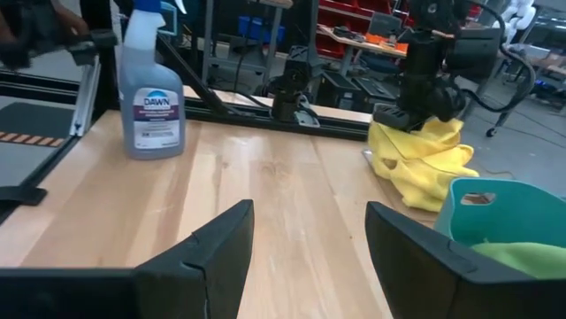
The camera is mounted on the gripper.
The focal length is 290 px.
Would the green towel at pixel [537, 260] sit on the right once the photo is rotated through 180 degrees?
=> no
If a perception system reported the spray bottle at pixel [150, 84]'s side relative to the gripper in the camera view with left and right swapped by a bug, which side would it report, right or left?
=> right
